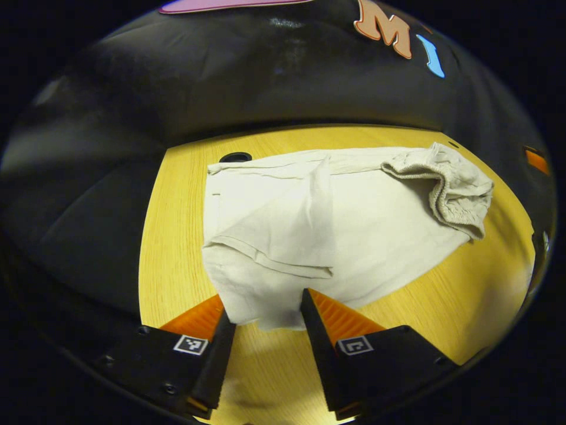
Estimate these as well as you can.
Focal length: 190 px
Q: Is the spot at pixel x=137, y=133 less than 60 cm from the camera? Yes or no?
A: yes
Q: Camera distance of the spot at pixel x=387, y=246? Reply in plain English.
A: 18.0 cm, roughly.
Q: Say whether the spot at pixel x=247, y=215 is located less than 10 cm from the camera that shot this. Yes or no?
A: no
Q: What is the depth value of the spot at pixel x=144, y=149? Reply in plain English.
A: The spot at pixel x=144, y=149 sits about 27.9 cm away.
Q: Work out how far the spot at pixel x=178, y=297 is from the camera's viewpoint. Reply in plain English.
A: About 14.2 cm.
